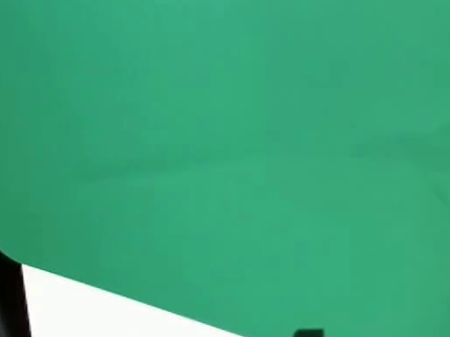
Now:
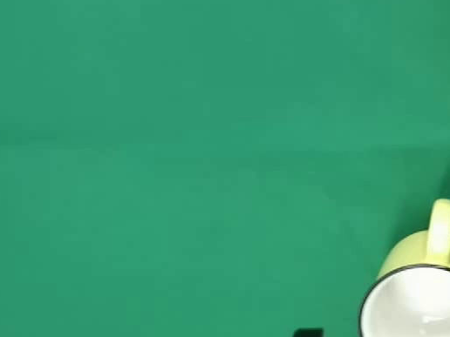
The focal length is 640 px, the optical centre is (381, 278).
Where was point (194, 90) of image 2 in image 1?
[304, 99]
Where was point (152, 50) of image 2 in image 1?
[268, 74]
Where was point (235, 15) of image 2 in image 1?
[327, 38]
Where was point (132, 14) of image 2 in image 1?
[250, 50]
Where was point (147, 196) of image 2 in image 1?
[280, 184]
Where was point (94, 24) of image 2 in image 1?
[224, 62]
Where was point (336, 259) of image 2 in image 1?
[430, 212]
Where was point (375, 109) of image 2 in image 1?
[445, 92]
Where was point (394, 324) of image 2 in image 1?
out of view
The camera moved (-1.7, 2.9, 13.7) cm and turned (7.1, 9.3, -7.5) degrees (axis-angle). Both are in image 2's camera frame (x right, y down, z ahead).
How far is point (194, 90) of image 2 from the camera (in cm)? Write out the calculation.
In image 1: (304, 99)
Lens distortion: small
Corrected for the turn = (304, 99) rotated by (-7.1, -9.3, 7.5) degrees = (219, 163)
Disparity in y = 163 - 90 = 73 px
Pixels from centre = 163 - 278 = -115 px
Depth = (focal length * move down - pixels from centre * move ahead) / disparity = (640 * 2.9 - (-115) * 13.7) / 73 = (1856 - (-1575.5)) / 73 = 3431.5 / 73 = 47.0 cm
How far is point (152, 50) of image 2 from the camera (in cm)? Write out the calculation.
In image 1: (268, 74)
Lens distortion: small
Corrected for the turn = (268, 74) rotated by (-7.1, -9.3, 7.5) degrees = (186, 133)
Disparity in y = 133 - 50 = 83 px
Pixels from centre = 133 - 278 = -145 px
Depth = (focal length * move down - pixels from centre * move ahead) / disparity = (640 * 2.9 - (-145) * 13.7) / 83 = (1856 - (-1986.5)) / 83 = 3842.5 / 83 = 46.3 cm
